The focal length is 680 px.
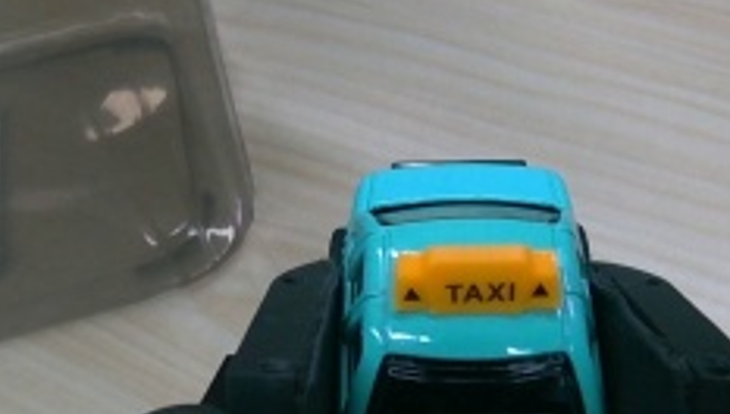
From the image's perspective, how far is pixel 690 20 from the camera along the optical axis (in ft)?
0.820

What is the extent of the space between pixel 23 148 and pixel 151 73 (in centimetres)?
5.1

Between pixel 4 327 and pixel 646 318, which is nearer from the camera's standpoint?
pixel 646 318

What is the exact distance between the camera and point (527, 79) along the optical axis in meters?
0.239

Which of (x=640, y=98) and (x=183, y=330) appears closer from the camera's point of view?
(x=183, y=330)

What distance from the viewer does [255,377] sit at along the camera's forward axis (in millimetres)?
71

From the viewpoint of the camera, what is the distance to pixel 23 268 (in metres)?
0.209

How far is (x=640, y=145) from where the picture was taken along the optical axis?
21.7cm

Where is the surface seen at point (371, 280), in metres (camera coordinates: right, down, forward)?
(0.001, 0.010, 0.089)

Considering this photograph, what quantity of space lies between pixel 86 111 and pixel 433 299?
197mm

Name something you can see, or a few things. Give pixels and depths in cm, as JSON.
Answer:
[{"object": "turquoise toy taxi", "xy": [471, 377], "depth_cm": 8.1}]

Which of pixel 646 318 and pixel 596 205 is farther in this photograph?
pixel 596 205

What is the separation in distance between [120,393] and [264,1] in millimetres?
161

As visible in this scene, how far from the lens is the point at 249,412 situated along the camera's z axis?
0.071 m

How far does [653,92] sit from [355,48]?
0.106m

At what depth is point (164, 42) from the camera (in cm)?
26.5

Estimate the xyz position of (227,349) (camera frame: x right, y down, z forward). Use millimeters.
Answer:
(-38, 39, 187)

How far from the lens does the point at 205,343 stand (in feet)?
0.620
